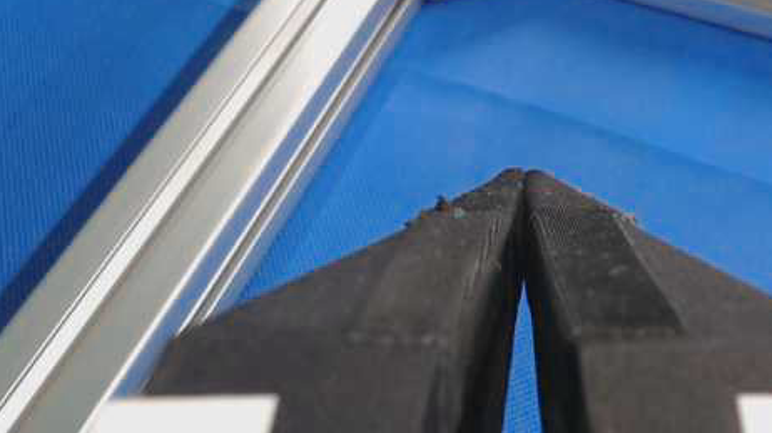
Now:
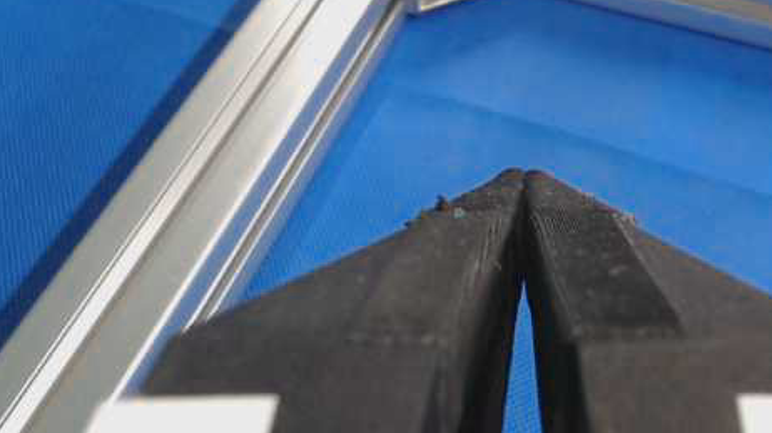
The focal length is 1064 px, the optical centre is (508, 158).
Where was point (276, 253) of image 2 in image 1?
[287, 233]
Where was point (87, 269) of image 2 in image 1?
[99, 243]
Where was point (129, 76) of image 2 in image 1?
[142, 53]
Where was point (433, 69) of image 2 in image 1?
[447, 54]
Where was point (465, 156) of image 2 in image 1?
[478, 142]
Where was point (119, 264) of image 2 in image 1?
[131, 239]
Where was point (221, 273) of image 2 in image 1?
[232, 251]
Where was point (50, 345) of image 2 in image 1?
[61, 317]
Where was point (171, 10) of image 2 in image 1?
out of view
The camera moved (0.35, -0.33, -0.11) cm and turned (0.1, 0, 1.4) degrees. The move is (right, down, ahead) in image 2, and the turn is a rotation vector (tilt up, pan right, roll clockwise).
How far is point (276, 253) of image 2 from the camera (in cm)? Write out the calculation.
In image 1: (287, 233)
Lens distortion: small
Without the rotation = (287, 233) rotated by (-0.1, 0, -1.4) degrees = (289, 240)
Shift in x = 289 - 276 = 13 px
Pixels from centre = 289 - 508 = -219 px
Depth = (focal length * move right - pixels from centre * move ahead) / shift = (1064 * 0.35 - (-219) * (-0.11)) / 13 = (372.4 - 24.09) / 13 = 348.31 / 13 = 26.8 cm
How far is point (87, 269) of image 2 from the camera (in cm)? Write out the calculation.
In image 1: (99, 243)
Lens distortion: small
Without the rotation = (99, 243) rotated by (-0.1, 0, -1.4) degrees = (101, 255)
Shift in x = 101 - 87 = 14 px
Pixels from centre = 101 - 508 = -407 px
Depth = (focal length * move right - pixels from centre * move ahead) / shift = (1064 * 0.35 - (-407) * (-0.11)) / 14 = (372.4 - 44.77) / 14 = 327.63 / 14 = 23.4 cm
